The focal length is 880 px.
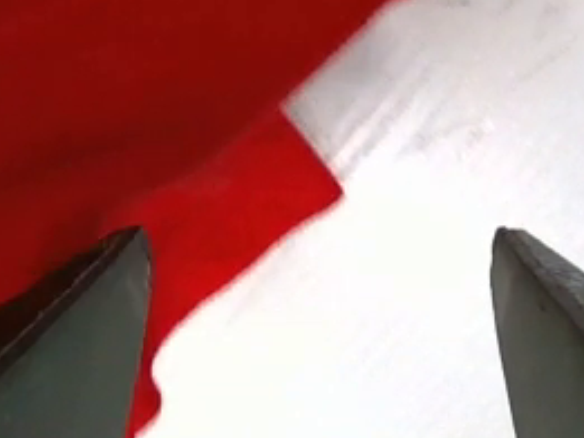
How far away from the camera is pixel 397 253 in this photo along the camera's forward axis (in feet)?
0.649

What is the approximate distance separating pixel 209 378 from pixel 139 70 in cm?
7.9

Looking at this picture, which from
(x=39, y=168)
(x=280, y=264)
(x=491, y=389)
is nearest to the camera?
(x=39, y=168)

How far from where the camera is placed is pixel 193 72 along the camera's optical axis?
0.527 ft

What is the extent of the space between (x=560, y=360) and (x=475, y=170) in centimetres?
8.9

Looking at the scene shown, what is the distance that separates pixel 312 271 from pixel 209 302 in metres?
0.024

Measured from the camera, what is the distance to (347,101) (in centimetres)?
18.0

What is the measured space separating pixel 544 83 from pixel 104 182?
0.094 m

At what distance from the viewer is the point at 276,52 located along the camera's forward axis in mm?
163

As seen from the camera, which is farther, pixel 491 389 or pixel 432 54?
pixel 491 389

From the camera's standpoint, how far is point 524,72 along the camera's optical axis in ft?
0.599

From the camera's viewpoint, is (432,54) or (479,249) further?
(479,249)

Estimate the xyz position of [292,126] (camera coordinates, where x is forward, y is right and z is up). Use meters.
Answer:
(0.175, 0.000, 0.019)

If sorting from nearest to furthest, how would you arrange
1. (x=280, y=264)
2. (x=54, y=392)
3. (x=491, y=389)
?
(x=54, y=392)
(x=280, y=264)
(x=491, y=389)

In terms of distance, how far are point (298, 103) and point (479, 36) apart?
4.0 centimetres

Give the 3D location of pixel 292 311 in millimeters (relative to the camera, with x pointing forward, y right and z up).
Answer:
(200, 0, -21)

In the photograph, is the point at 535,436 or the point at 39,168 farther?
the point at 39,168

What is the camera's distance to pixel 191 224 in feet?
0.572

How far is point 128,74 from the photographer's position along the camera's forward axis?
15.8cm

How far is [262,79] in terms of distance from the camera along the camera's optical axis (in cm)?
16.6

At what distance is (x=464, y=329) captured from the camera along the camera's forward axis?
21.0cm

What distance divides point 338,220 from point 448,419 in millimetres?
64

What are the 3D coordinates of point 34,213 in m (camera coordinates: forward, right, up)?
(0.164, -0.047, 0.001)
